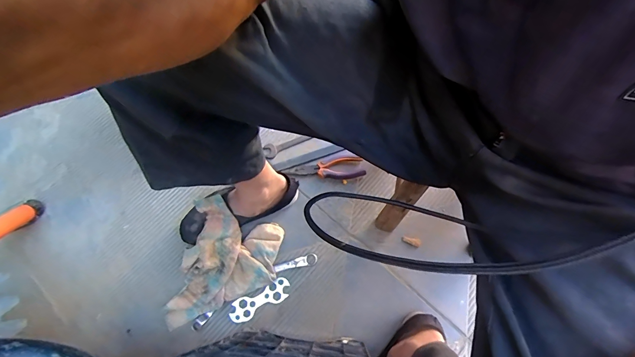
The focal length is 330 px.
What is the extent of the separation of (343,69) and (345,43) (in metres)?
0.026

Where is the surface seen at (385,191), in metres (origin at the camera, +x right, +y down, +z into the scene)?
(0.150, 0.028, 0.734)

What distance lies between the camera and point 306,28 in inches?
12.66

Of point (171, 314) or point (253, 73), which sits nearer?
point (253, 73)

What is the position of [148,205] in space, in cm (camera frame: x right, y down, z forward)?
(-37.5, 6.0, 74.2)

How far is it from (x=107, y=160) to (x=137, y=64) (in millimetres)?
688

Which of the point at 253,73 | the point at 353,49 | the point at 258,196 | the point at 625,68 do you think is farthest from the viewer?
the point at 258,196

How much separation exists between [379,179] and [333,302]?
27.9 centimetres

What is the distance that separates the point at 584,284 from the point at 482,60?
197 mm

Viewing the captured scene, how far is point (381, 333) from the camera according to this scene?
2.099ft

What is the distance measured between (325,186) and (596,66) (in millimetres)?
569

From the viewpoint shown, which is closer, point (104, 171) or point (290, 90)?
point (290, 90)

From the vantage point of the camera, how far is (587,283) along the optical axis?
26.7 centimetres

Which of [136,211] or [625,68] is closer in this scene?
[625,68]

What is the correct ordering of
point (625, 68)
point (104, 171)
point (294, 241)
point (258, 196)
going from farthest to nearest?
point (104, 171), point (294, 241), point (258, 196), point (625, 68)

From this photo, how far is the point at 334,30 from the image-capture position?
33.4cm

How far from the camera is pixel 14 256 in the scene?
0.701m

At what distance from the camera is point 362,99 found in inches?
14.28

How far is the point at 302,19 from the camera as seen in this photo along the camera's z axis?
1.051ft

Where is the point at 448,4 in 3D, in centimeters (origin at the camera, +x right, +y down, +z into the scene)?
(9.2, -12.2, 23.4)

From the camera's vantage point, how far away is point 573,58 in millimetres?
191

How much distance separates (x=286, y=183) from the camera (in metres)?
0.672

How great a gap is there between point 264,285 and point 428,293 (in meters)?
0.327
